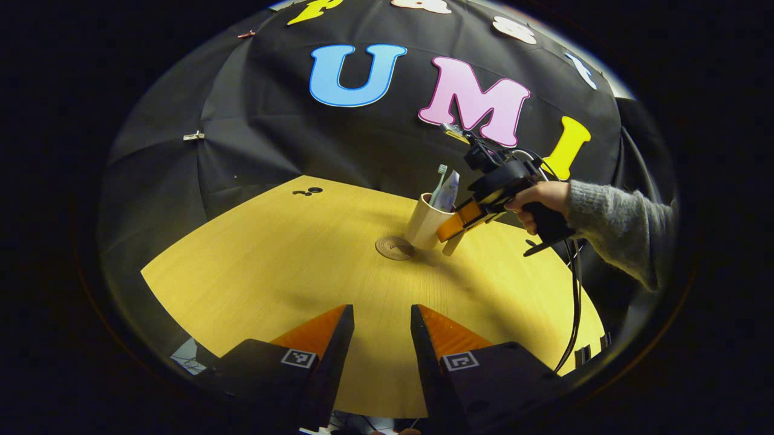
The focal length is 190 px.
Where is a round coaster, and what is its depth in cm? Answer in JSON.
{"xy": [393, 246], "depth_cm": 45.4}
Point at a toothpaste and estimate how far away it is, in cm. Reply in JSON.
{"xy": [447, 195], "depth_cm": 36.8}
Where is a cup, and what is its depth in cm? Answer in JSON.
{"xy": [428, 216], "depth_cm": 36.8}
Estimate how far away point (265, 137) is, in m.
0.594
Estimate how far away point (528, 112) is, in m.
0.423
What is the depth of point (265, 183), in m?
0.708
